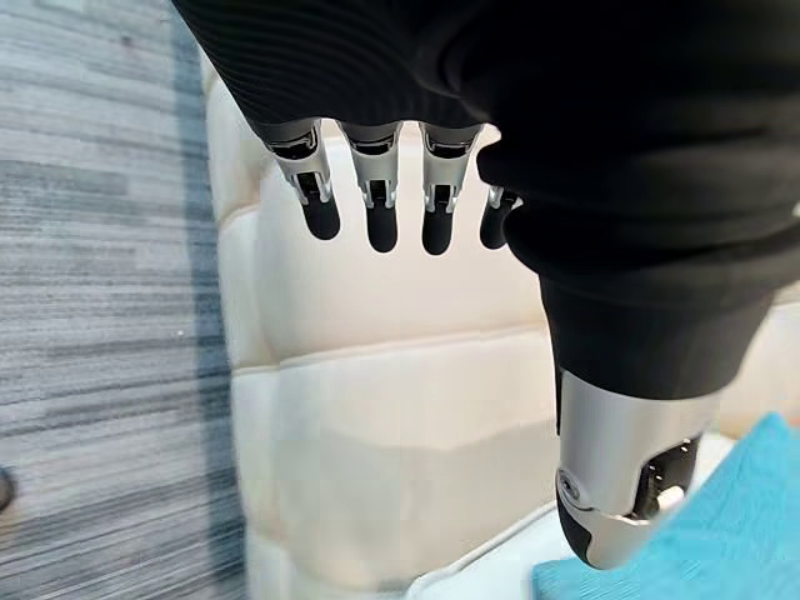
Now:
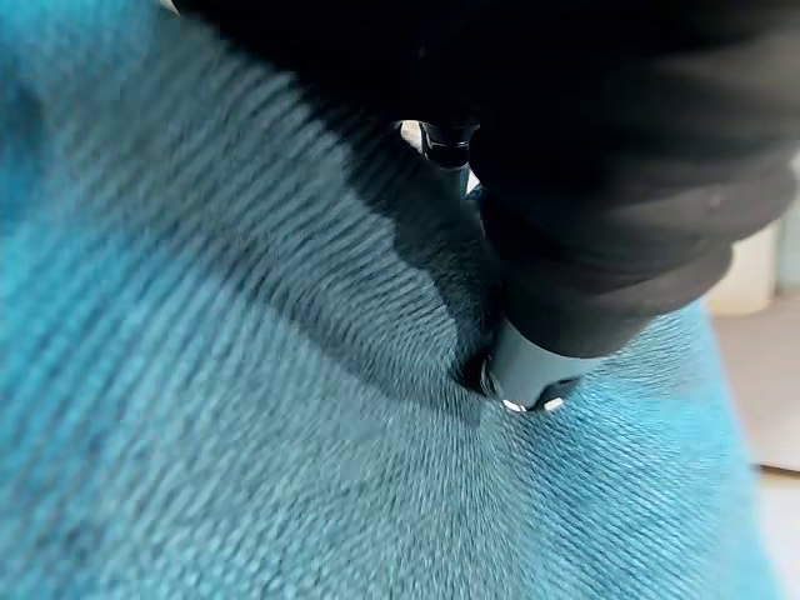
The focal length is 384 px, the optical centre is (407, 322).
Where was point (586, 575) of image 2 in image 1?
out of view
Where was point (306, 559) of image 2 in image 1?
out of view
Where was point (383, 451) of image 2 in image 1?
out of view
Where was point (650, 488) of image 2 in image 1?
out of view
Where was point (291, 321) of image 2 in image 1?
out of view
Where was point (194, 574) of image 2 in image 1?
out of view
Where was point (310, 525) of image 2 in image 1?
out of view
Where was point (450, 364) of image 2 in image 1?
out of view
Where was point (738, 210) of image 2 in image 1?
out of view
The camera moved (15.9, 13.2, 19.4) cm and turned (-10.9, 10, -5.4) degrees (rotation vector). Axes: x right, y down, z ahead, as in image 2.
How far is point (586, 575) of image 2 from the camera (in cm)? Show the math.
Match in image 1: out of view, so can't triangulate
Depth by eye ≈ 9.4 cm
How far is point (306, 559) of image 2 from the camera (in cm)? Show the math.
Match in image 1: out of view, so can't triangulate
Depth by eye ≈ 6.8 cm
